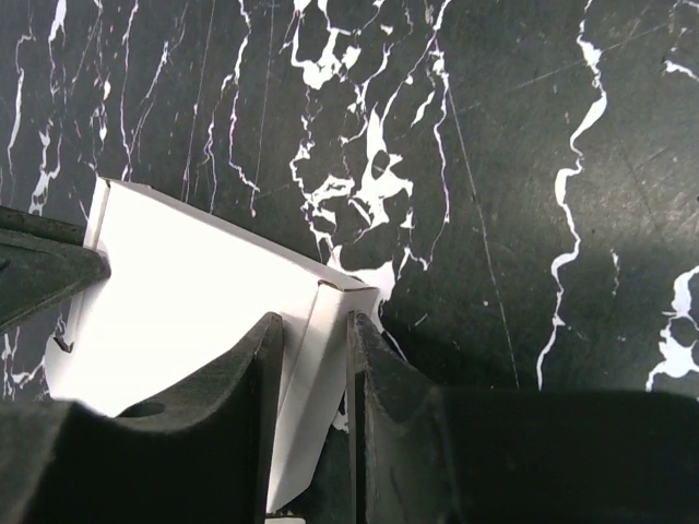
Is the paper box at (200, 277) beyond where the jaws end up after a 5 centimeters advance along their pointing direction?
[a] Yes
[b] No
b
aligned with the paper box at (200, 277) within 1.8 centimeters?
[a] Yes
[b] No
b
